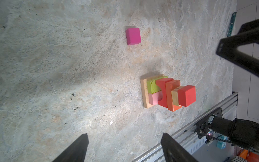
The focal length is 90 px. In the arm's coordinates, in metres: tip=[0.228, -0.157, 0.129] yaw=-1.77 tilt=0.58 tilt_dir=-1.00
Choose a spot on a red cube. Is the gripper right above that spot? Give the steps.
Red cube: at (187, 96)
Going straight down, the gripper lands at: (100, 106)
Gap right in the picture ≈ 0.134 m
Gap up in the picture ≈ 0.029 m
Picture right, in the arm's axes = (cos(yaw), sin(yaw)) = (cos(-1.77), sin(-1.77)) = (-0.198, -0.980)
Picture up, in the arm's axes = (-sin(yaw), cos(yaw)) = (0.980, -0.198)
Move = gap right × picture right + gap up × picture up = 0.134 × (-0.198, -0.980) + 0.029 × (0.980, -0.198) = (0.002, -0.137) m
Goal = tip + move = (0.228, -0.157) + (0.002, -0.137) = (0.230, -0.294) m
Distance to move = √(0.002² + (-0.137)²) = 0.137 m
Lined up (within 0.02 m)? 0.137 ≥ 0.02, so no
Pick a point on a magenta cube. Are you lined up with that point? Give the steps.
Magenta cube: at (133, 36)
Going straight down, the gripper lands at: (100, 106)
Gap right in the picture ≈ 0.071 m
Gap up in the picture ≈ 0.148 m
Picture right, in the arm's axes = (cos(yaw), sin(yaw)) = (cos(-1.77), sin(-1.77)) = (-0.198, -0.980)
Picture up, in the arm's axes = (-sin(yaw), cos(yaw)) = (0.980, -0.198)
Move = gap right × picture right + gap up × picture up = 0.071 × (-0.198, -0.980) + 0.148 × (0.980, -0.198) = (0.131, -0.099) m
Goal = tip + move = (0.228, -0.157) + (0.131, -0.099) = (0.359, -0.256) m
Distance to move = √(0.131² + (-0.099)²) = 0.164 m
Lined up (within 0.02 m)? 0.164 ≥ 0.02, so no
